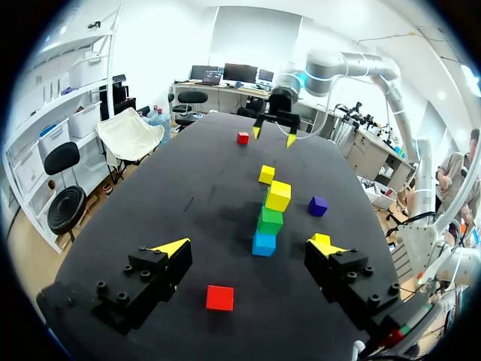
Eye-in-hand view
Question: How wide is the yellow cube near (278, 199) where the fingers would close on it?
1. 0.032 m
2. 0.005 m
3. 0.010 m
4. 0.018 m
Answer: 1

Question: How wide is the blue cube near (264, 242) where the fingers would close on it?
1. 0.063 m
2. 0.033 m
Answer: 2

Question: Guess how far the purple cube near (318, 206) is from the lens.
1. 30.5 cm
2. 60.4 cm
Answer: 1

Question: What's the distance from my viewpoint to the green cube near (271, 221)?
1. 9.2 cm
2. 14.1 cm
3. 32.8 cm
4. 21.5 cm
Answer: 4

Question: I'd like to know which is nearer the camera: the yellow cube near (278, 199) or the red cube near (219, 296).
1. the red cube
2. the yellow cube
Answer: 1

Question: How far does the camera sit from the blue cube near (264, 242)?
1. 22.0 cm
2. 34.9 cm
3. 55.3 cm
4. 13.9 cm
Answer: 1

